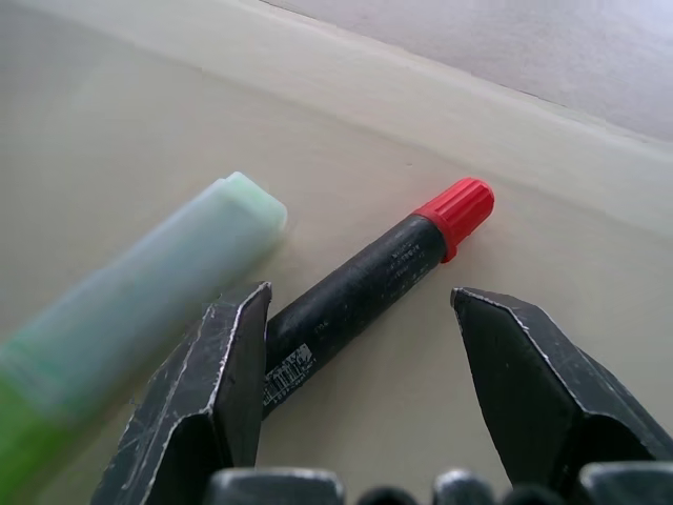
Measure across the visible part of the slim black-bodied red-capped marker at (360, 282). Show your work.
True size ~ 1.7 cm
Edges: (344, 263), (384, 310)
Apparent size = sqrt((384 - 344)**2 + (310 - 263)**2) = 62 px
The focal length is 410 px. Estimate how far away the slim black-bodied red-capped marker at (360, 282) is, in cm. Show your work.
Distance from the camera = focal length * true size / apparent size = 410 * 1.7 / 62 = 11.2 cm
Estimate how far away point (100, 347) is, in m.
0.096
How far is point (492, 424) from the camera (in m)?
0.083
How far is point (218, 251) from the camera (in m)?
0.108
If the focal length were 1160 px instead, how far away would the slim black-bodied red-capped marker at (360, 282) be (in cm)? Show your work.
Distance from the camera = focal length * true size / apparent size = 1160 * 1.7 / 62 = 31.8 cm
